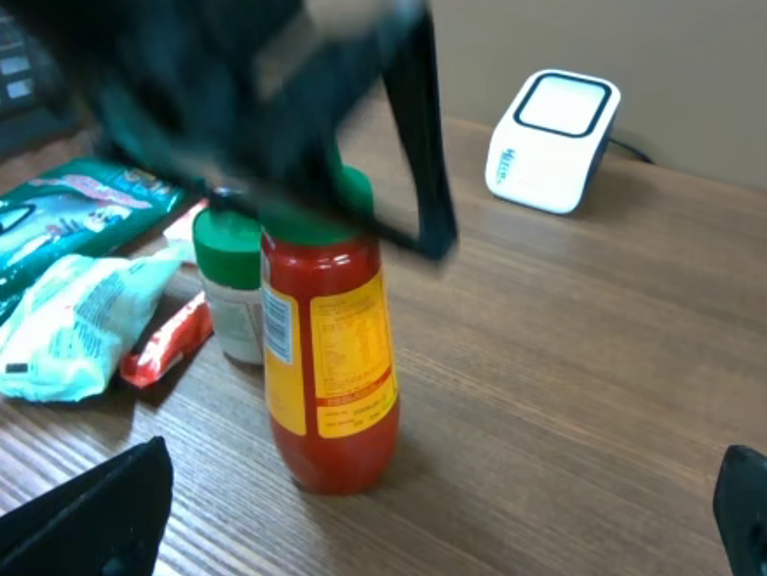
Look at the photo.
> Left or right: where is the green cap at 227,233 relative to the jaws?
left
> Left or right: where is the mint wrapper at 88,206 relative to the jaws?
left
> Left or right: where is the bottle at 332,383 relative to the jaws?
left
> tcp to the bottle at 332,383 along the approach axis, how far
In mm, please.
approximately 112 mm
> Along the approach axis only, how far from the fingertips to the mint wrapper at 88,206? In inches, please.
approximately 13.1 in
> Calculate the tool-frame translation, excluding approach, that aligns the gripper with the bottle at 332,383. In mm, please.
45 mm to the left, 64 mm down
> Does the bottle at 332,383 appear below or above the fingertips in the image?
above
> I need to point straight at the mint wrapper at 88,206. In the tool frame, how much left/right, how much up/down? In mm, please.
274 mm to the left, 66 mm down
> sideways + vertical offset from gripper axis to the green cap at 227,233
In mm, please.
111 mm to the left, 33 mm down
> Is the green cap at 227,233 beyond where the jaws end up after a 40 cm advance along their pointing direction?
no
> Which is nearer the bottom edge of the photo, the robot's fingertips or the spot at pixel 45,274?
the robot's fingertips
